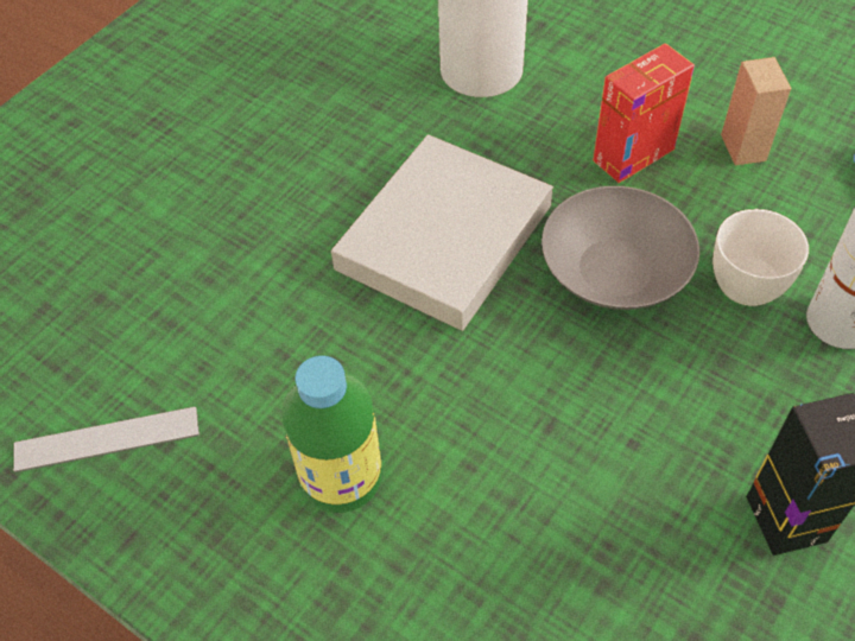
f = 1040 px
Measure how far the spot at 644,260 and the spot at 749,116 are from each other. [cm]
15.3

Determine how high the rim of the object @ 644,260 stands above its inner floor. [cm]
3.0

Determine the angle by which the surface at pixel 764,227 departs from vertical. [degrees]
5

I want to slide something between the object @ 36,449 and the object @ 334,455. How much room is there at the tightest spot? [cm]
8.4

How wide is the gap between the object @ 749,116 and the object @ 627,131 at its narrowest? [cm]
4.6

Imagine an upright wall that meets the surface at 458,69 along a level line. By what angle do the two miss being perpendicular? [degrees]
89

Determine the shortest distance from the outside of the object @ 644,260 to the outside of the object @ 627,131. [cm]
3.5

